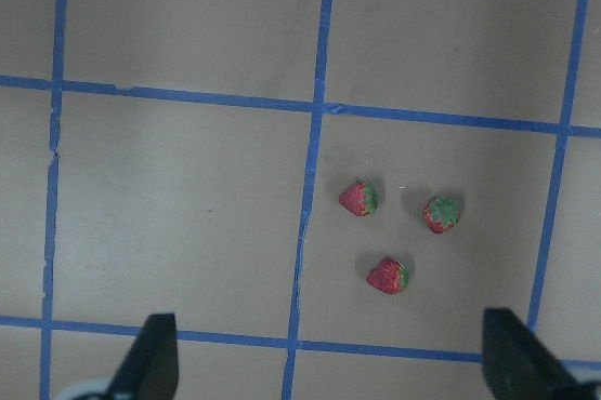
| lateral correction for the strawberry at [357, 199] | Right |
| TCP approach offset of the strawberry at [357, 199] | 12 inches |
